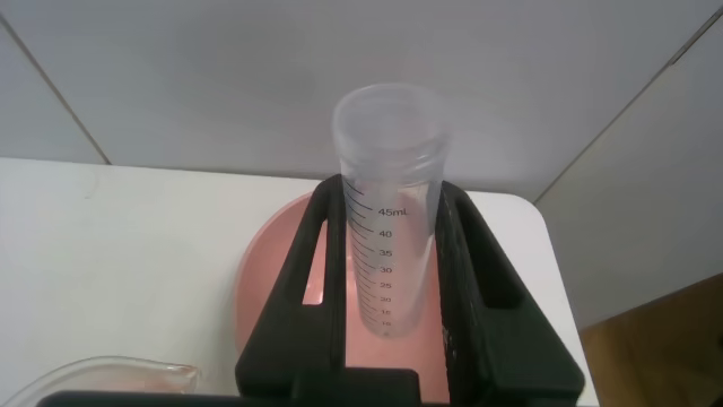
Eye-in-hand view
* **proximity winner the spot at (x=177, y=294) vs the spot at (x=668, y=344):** The spot at (x=177, y=294).
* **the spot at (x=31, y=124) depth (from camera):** 26.8 centimetres.
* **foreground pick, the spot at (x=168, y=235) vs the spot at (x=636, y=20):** The spot at (x=636, y=20).
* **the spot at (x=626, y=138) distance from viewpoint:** 28.8 centimetres.
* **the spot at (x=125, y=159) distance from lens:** 30.2 centimetres.
